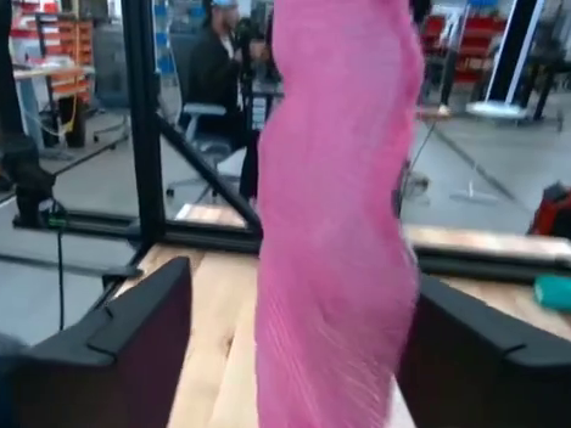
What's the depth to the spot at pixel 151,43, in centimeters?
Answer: About 55 cm.
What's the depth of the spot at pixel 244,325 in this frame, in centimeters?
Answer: About 51 cm.
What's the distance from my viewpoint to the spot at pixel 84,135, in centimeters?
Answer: About 372 cm.
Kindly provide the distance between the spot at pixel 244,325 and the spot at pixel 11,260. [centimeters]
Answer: About 199 cm.
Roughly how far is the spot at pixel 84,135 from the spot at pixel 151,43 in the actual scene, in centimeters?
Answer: About 369 cm.
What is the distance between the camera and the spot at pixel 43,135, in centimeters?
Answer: About 344 cm.
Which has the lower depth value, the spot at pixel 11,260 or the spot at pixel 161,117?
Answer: The spot at pixel 161,117.
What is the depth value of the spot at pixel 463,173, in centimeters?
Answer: About 373 cm.
